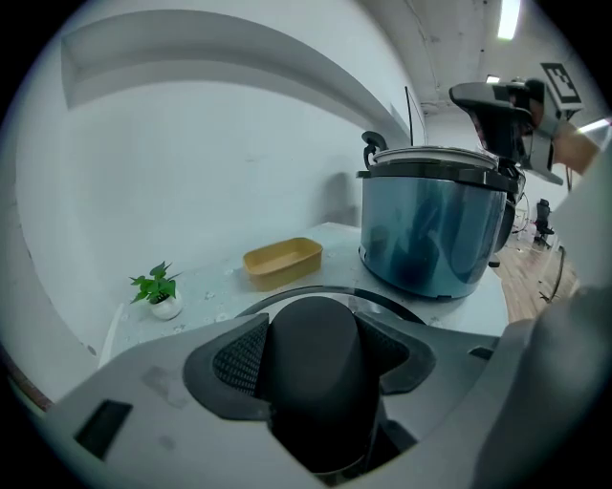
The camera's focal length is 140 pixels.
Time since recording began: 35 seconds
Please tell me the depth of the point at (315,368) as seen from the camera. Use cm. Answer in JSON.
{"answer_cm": 6.4}
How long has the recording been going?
35 seconds
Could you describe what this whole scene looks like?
A wide-angle camera looks past a dark gripper toward a pale table against a white wall. On the table are a small potted plant, a yellowish open container and a large blue pot-like appliance with black trim. Another gripper-like device is held near the appliance on the right, with a room and wooden floor behind it.
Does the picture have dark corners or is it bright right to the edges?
It has dark corners
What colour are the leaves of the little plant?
Green
